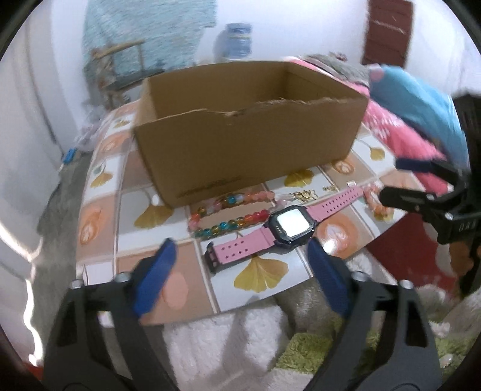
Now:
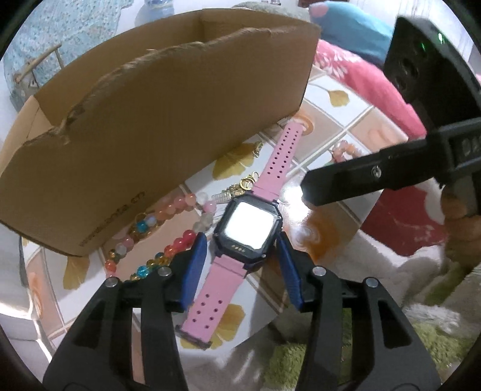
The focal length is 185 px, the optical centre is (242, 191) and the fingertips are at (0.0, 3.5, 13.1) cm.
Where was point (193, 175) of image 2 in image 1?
[271, 179]
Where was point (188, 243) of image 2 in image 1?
[262, 217]
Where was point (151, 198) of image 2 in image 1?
[243, 184]
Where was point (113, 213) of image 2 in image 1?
[215, 181]
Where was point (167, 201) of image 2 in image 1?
[252, 190]
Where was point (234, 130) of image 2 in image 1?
[304, 159]
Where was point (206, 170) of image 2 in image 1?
[280, 179]
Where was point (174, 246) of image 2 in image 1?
[252, 216]
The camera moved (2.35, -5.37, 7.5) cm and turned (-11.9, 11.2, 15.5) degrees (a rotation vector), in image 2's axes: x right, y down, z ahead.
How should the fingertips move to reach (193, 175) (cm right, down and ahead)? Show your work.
In image 1: (271, 179)
Lens distortion: small
With the camera's turn undone = (271, 179) rotated by (11.9, -11.2, -15.5) degrees = (226, 137)
Disparity in y = 137 - 175 = -38 px
Pixels from centre = 137 - 191 = -54 px
Depth = (focal length × move down - pixels from centre × move ahead) / disparity = (185 × (-5.37) - (-54) × 7.5) / (-38) = (-993.45 - (-405)) / (-38) = -588.45 / (-38) = 15.5 cm
Right of the camera = (x - centre x) × depth / focal length = (193 - 242) × 15.5 / 185 = -4.1 cm
Down from the camera = (y - centre y) × depth / focal length = (175 - 191) × 15.5 / 185 = -1.3 cm
From the fingertips = (right, down, depth) - fingertips = (-4.1, -1.3, 15.5) - (0.0, 3.5, 13.1) = (-4.1, -4.8, 2.4) cm
Between the fingers? no
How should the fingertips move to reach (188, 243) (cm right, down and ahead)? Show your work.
In image 1: (262, 217)
Lens distortion: small
With the camera's turn undone = (262, 217) rotated by (11.9, -11.2, -15.5) degrees = (227, 177)
Disparity in y = 177 - 243 = -66 px
Pixels from centre = 177 - 191 = -14 px
Depth = (focal length × move down - pixels from centre × move ahead) / disparity = (185 × (-5.37) - (-14) × 7.5) / (-66) = (-993.45 - (-105)) / (-66) = -888.45 / (-66) = 13.5 cm
Right of the camera ≈ -4.2 cm
Down from the camera ≈ 4.0 cm
From the fingertips = (right, down, depth) - fingertips = (-4.2, 4.0, 13.5) - (0.0, 3.5, 13.1) = (-4.2, 0.5, 0.4) cm
Between the fingers? maybe
